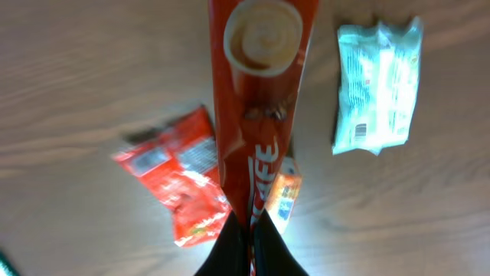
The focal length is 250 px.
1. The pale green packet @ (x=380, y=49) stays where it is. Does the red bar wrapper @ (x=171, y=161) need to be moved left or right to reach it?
right
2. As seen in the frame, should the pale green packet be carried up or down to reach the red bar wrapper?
down
